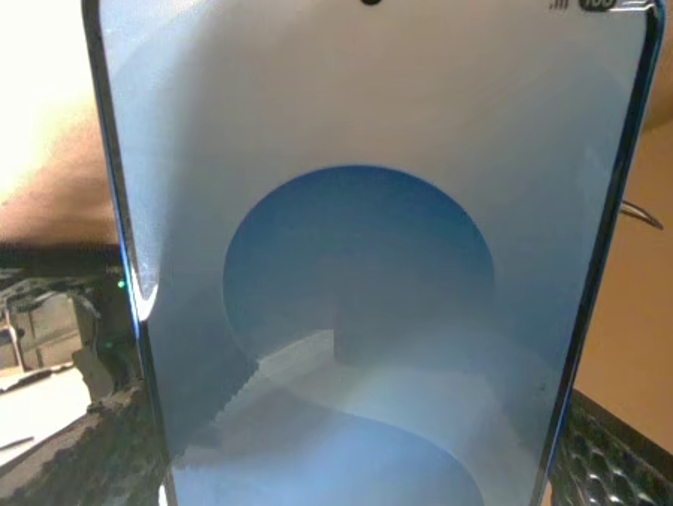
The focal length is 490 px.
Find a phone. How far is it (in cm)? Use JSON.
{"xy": [373, 122], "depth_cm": 6.9}
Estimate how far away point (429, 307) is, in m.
0.08
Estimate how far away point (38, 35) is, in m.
0.20
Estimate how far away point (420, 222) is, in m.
0.07
